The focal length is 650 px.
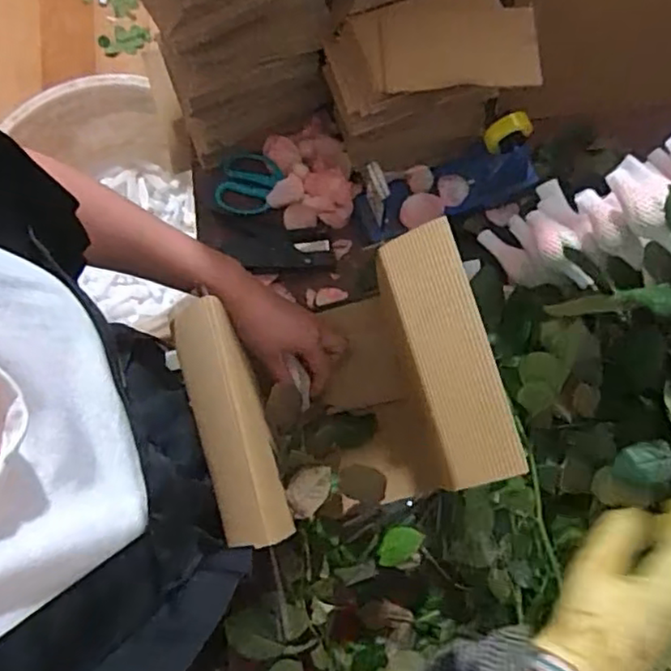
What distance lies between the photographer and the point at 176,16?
557 millimetres

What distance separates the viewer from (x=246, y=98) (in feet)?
2.27

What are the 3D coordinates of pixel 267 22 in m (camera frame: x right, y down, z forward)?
(-0.064, -0.293, 0.606)

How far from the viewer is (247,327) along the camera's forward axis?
2.032ft

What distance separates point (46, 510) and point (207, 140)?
544mm

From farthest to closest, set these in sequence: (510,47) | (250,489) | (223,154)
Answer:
(223,154) → (510,47) → (250,489)

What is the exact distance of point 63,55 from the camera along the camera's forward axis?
187.2 centimetres

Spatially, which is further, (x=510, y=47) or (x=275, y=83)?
(x=275, y=83)

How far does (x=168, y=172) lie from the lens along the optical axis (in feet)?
4.91

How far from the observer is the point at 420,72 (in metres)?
0.59

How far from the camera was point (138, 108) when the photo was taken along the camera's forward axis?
145.0 cm

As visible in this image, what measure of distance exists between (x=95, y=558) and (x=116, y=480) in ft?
0.15

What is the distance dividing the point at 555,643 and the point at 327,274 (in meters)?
0.46

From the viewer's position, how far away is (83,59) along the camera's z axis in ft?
6.11

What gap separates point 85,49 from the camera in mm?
1859

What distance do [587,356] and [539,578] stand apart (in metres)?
0.22

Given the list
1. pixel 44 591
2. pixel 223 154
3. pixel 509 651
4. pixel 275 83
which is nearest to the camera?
pixel 44 591

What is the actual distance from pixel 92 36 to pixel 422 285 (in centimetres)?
170.5

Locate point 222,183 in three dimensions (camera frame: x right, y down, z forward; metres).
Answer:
(-0.136, -0.182, 0.777)

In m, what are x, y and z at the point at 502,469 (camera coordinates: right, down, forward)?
(0.128, 0.103, 0.500)

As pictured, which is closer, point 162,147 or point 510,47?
point 510,47

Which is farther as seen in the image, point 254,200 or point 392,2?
point 254,200

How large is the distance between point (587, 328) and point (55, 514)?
47.6 cm
